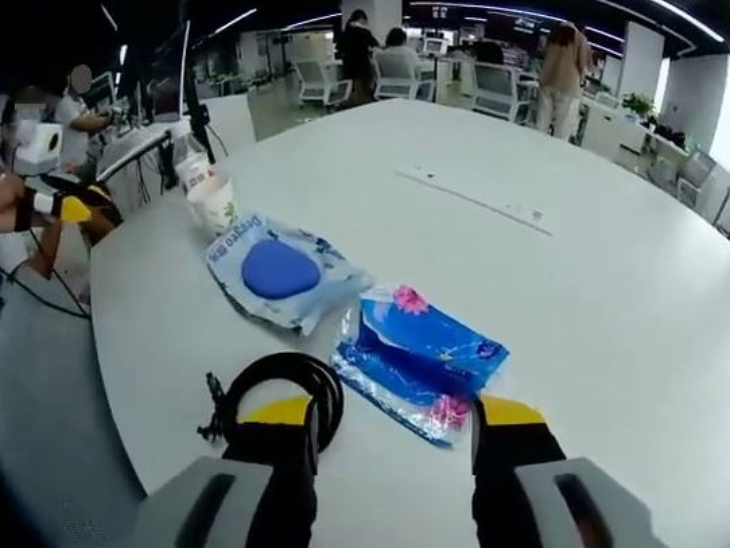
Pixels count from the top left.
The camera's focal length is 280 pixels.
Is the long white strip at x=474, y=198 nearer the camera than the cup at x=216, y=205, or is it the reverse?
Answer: The nearer one is the cup.
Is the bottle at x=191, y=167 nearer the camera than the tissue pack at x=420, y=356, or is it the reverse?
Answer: The nearer one is the tissue pack.
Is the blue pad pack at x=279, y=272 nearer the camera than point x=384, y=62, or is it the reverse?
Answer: The nearer one is the blue pad pack at x=279, y=272.
